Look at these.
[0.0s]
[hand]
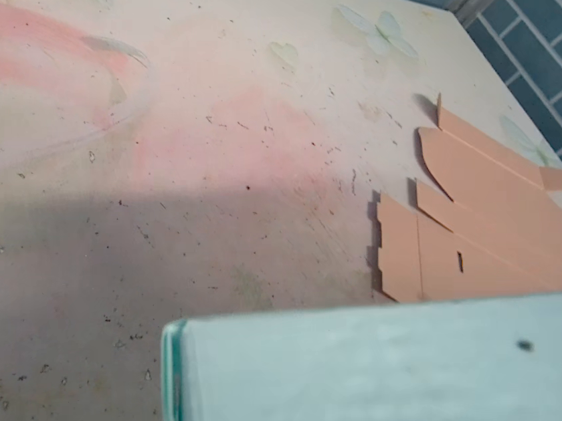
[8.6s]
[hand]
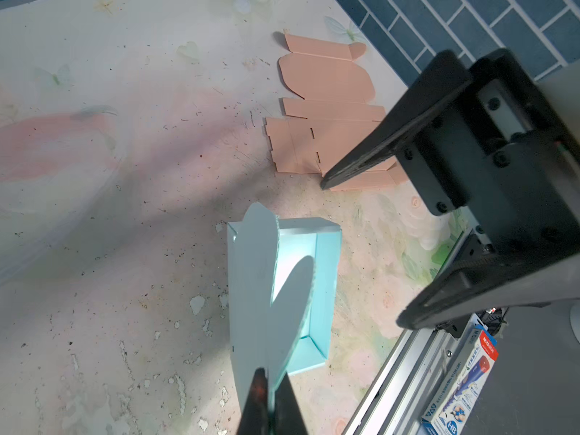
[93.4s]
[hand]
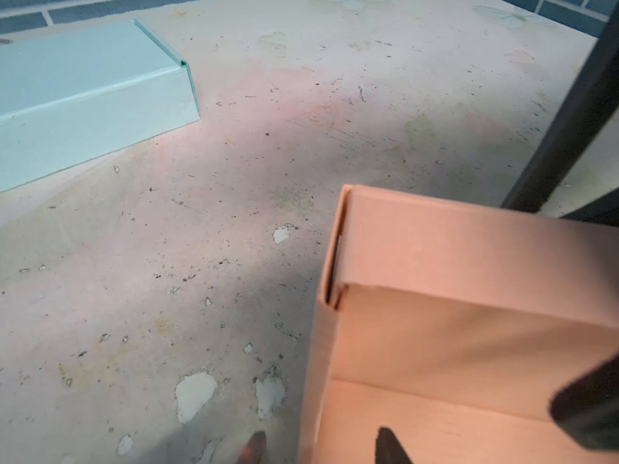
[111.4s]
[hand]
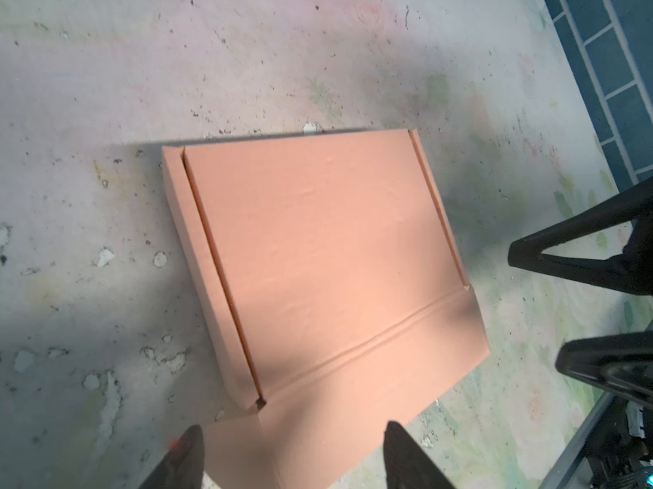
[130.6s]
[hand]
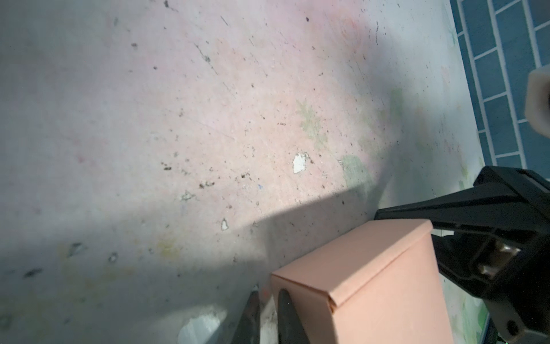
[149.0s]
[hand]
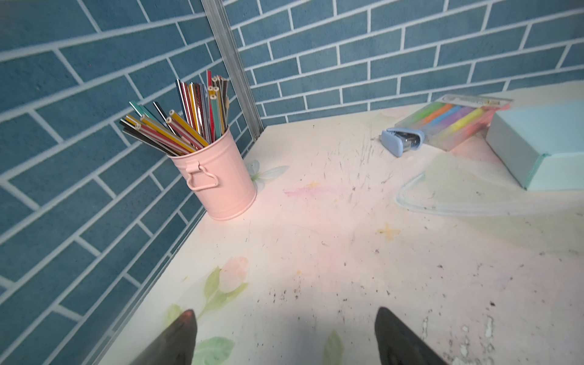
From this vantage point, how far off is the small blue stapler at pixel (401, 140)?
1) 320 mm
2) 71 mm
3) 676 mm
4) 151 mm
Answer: 1
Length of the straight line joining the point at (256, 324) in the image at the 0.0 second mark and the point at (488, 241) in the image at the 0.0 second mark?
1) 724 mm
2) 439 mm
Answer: 2
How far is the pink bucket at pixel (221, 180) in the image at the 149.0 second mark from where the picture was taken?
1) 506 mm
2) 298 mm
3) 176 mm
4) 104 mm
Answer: 2
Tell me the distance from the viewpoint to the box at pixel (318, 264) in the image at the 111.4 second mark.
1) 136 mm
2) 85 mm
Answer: 1
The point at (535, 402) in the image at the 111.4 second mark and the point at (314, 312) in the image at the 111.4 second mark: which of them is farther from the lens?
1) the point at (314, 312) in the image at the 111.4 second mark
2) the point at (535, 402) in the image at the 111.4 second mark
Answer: 2
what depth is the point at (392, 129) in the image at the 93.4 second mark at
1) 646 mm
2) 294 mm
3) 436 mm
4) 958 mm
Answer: 2
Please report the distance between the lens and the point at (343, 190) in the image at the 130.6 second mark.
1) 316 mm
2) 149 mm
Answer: 2
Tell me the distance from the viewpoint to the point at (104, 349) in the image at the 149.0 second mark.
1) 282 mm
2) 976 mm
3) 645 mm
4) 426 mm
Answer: 1
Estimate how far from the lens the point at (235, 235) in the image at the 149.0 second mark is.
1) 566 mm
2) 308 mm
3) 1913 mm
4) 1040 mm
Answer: 2
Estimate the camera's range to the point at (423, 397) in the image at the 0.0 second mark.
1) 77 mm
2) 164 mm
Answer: 1
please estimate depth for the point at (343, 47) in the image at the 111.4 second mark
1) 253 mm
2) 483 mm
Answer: 1
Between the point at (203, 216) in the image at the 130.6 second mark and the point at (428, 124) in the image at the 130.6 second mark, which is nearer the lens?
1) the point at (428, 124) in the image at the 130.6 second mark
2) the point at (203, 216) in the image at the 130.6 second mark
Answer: 2
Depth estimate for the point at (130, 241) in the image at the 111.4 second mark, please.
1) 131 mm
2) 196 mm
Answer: 1
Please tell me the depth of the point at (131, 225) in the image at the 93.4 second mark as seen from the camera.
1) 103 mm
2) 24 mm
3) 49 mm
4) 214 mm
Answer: 4
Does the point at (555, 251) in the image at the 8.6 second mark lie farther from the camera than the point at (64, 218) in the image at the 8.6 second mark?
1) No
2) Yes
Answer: 1
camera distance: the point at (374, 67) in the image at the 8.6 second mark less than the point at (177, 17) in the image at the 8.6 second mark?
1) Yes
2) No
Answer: 2
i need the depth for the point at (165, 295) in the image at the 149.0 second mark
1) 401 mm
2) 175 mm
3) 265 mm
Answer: 3
